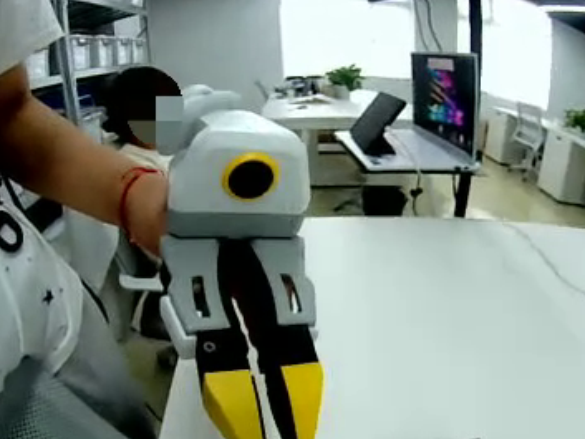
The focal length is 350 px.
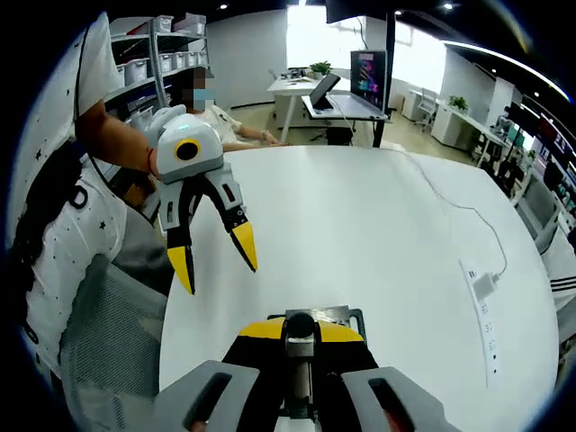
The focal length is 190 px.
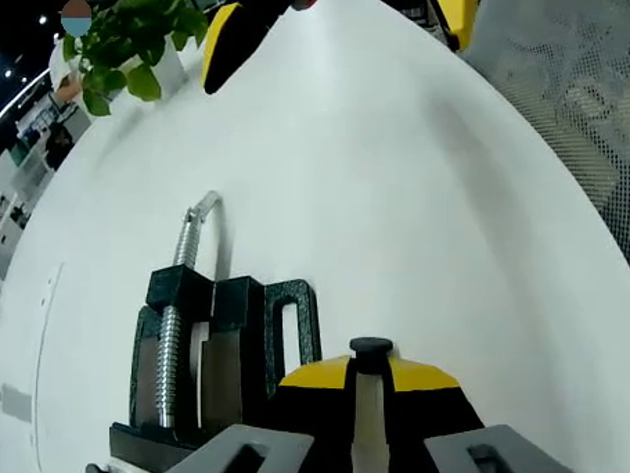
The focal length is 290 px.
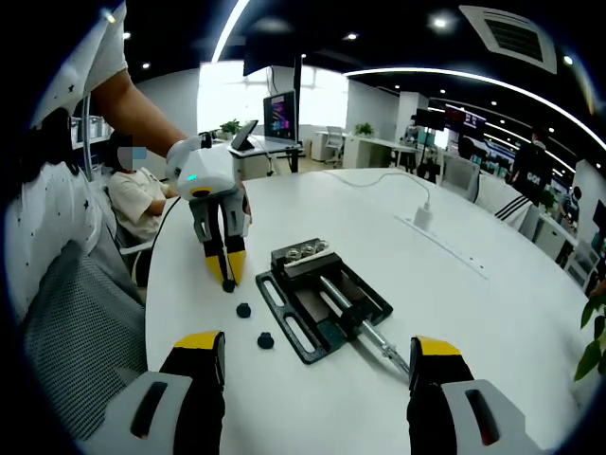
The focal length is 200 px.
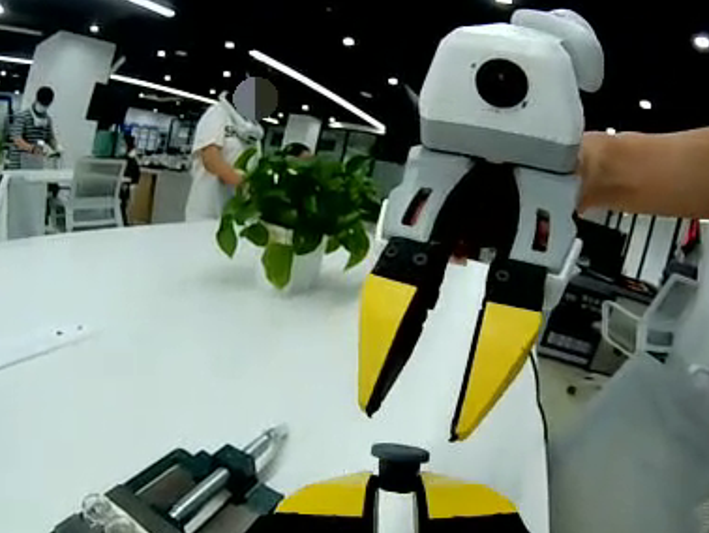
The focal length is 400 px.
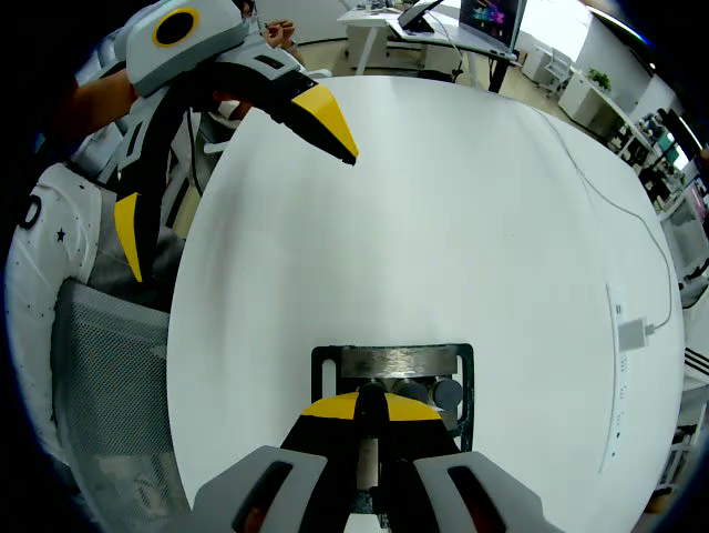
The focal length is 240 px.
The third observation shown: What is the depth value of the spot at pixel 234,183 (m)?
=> About 0.24 m.
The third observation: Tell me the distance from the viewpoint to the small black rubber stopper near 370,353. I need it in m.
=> About 0.12 m.
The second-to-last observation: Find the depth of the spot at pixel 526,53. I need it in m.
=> About 0.13 m.
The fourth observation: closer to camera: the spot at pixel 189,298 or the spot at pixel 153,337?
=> The spot at pixel 153,337.
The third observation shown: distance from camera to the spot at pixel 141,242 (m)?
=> About 0.24 m.
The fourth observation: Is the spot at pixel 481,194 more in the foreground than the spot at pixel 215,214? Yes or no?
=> No.
